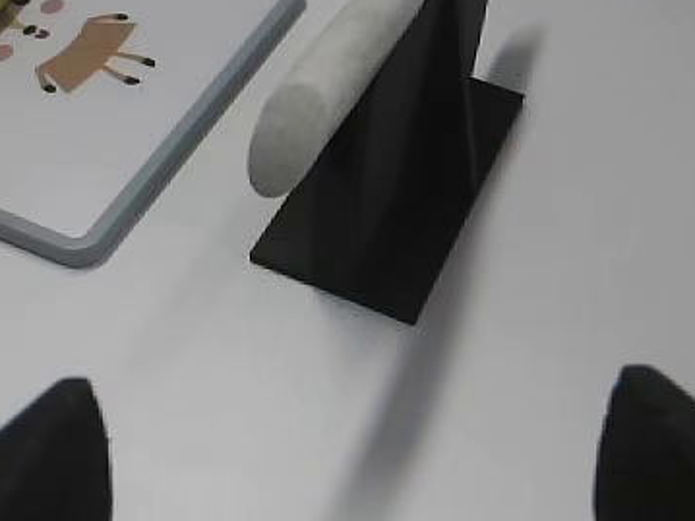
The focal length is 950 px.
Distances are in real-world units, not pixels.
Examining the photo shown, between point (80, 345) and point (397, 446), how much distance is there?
13.2 cm

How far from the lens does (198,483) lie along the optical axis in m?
0.35

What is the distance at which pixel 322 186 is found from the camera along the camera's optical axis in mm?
356

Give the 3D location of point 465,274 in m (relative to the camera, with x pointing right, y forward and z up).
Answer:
(0.052, 0.415, -0.006)

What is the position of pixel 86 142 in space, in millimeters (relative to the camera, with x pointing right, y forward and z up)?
(-120, 440, 54)

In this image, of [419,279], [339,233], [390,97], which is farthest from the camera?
[419,279]

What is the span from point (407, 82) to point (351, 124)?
4.0 centimetres

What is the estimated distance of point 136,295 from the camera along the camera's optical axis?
0.40m

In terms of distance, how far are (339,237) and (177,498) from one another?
115 mm

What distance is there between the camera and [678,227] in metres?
0.44

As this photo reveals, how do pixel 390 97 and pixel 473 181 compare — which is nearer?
pixel 390 97

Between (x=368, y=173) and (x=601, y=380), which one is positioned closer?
(x=368, y=173)

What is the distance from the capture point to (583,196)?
0.45 metres

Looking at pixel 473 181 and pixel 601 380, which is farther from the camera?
pixel 473 181

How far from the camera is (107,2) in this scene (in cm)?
50.2

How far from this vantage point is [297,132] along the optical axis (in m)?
0.25

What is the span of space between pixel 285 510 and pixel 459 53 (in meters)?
0.19

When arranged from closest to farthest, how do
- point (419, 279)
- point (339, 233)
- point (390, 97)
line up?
point (390, 97)
point (339, 233)
point (419, 279)

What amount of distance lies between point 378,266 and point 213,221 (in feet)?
0.25

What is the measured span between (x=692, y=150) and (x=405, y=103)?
18.4cm

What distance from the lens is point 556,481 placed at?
1.171 ft

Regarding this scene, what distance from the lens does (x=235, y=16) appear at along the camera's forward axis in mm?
502

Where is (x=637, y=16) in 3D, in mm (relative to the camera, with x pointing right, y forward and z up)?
(164, 534, 138)
